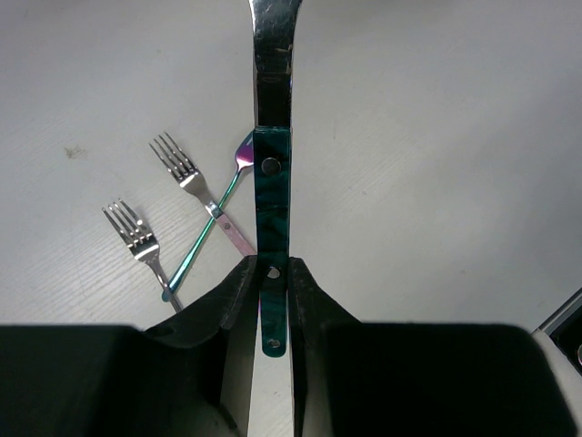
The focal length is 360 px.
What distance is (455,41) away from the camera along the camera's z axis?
405 mm

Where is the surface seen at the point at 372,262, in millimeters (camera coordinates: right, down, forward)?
(87, 39, 364)

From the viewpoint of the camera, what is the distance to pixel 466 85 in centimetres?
39.8

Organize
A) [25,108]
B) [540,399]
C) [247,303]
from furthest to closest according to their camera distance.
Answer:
[25,108] > [247,303] > [540,399]

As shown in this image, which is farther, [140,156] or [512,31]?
[512,31]

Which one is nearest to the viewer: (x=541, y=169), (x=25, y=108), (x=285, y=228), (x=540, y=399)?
(x=540, y=399)

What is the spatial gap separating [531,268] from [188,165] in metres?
0.377

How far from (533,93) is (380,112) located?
182 mm

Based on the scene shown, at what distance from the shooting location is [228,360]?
0.074 meters

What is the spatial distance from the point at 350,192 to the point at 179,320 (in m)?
0.311

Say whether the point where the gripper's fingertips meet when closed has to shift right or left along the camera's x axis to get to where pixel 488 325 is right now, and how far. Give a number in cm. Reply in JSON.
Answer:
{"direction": "right", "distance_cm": 2.5}

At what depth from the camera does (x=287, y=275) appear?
0.426 ft

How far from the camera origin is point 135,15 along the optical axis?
387 mm

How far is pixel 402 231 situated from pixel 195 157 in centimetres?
22.9

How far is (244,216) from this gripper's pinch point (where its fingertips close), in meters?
0.219

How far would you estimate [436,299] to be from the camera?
0.363 metres

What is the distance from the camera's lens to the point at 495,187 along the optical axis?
383 mm

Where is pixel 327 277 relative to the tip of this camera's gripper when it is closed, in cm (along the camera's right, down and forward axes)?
(4.6, 3.7, 21.1)

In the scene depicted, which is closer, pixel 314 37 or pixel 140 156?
pixel 140 156

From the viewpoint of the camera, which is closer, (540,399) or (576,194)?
(540,399)

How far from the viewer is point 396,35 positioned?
1.318ft

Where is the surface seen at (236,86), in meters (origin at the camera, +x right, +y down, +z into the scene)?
(-0.054, -0.149, 0.382)

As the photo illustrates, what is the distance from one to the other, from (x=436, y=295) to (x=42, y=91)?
1.519 feet

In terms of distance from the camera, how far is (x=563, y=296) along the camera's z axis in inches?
14.62

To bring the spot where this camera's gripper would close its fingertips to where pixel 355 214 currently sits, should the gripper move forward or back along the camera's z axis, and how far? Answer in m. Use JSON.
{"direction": "forward", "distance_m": 0.221}

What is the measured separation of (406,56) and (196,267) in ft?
1.068

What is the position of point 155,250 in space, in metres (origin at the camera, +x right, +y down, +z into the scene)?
(-0.130, 0.026, 0.352)
